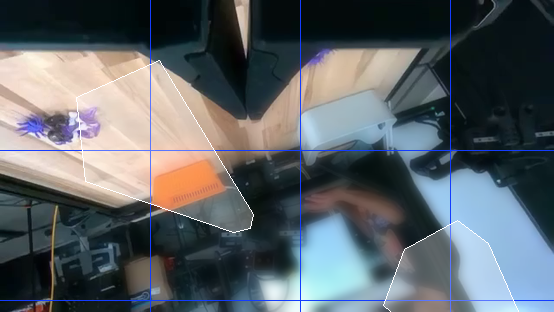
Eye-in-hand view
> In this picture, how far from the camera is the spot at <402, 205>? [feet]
approx. 2.4 feet
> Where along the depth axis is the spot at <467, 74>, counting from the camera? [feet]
approx. 7.6 feet
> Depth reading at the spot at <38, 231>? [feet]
approx. 9.2 feet
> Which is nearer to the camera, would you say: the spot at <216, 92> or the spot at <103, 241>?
the spot at <216, 92>
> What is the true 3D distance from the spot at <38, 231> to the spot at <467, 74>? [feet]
approx. 13.9 feet
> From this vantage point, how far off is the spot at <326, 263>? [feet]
approx. 10.3 feet
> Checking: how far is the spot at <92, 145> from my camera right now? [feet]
approx. 1.4 feet
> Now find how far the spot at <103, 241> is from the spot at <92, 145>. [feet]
approx. 11.5 feet
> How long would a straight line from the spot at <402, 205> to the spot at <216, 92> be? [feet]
approx. 2.5 feet
